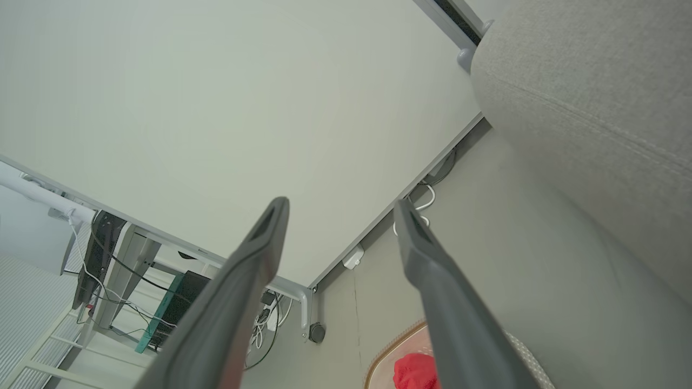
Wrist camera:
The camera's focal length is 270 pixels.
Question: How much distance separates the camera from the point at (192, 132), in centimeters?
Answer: 69.3 cm.

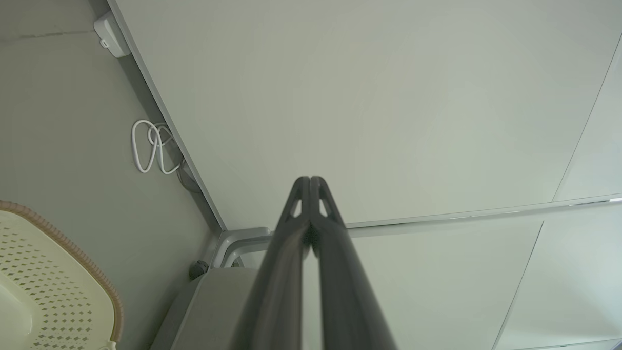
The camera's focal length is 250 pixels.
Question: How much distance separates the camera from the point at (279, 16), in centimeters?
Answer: 55.7 cm.

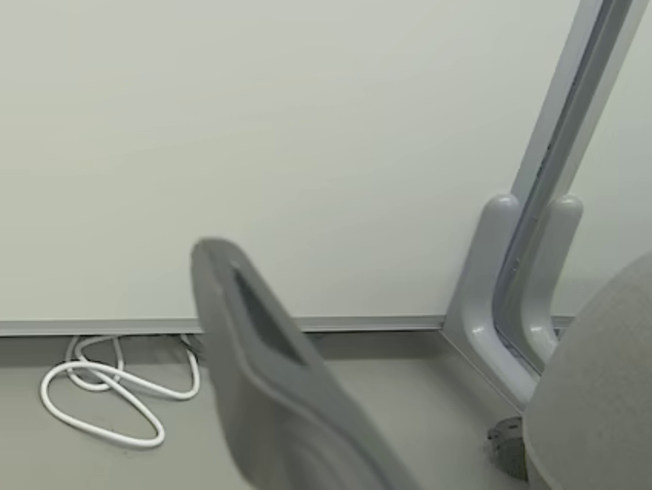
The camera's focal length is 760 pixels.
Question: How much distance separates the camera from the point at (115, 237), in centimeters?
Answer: 76.4 cm.

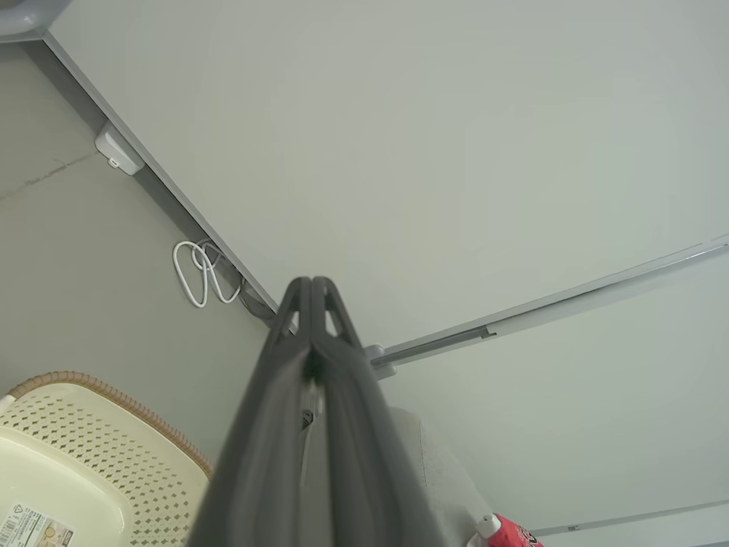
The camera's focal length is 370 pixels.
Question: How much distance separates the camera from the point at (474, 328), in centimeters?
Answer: 93.0 cm.

